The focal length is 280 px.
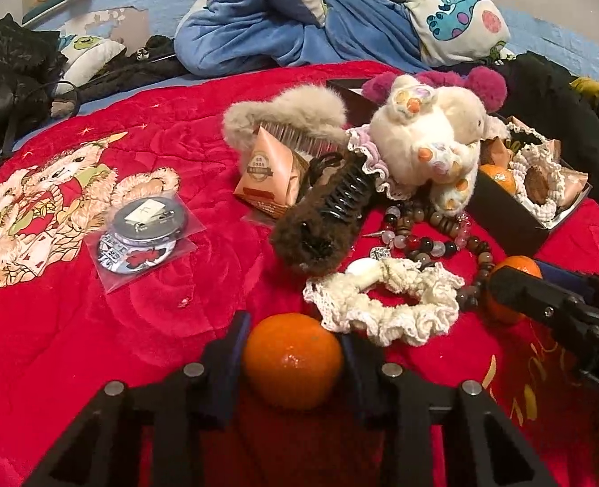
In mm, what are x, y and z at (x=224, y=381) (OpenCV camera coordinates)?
(-22, 41, 73)

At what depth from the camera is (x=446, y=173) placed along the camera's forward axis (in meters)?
0.14

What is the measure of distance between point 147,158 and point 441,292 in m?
0.28

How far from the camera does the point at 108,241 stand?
147 millimetres

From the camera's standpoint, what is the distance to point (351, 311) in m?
0.10

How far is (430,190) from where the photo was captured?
0.17 meters

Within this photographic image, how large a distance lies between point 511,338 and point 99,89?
0.98 meters

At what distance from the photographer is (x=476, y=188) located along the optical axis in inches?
6.73

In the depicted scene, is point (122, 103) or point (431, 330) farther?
point (122, 103)

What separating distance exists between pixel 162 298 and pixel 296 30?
2.466 ft

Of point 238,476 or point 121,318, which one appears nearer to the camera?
point 238,476

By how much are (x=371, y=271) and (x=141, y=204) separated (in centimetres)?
16.1

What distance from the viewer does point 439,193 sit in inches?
6.58

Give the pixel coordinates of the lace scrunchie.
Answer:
(384, 302)

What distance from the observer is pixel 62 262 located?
137 mm

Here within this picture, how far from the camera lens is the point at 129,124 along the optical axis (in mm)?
331

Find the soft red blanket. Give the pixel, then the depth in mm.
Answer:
[66,320], 110 mm

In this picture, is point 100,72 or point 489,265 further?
point 100,72

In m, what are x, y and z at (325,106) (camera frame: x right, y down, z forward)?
(0.019, -0.098, 0.178)
